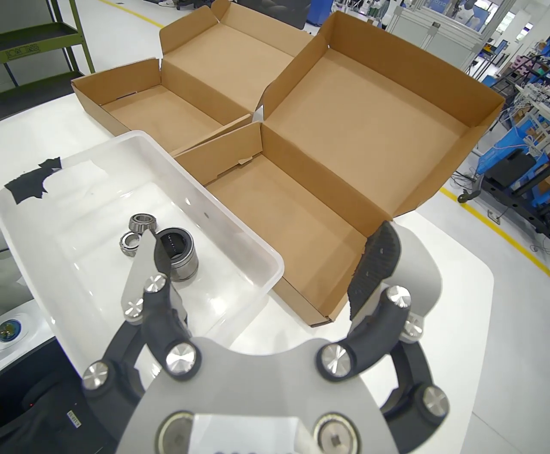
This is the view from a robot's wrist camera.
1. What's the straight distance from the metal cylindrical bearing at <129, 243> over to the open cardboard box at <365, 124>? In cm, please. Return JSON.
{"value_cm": 42.7}
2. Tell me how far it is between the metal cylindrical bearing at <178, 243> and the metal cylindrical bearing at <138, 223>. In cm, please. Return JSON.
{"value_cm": 7.8}
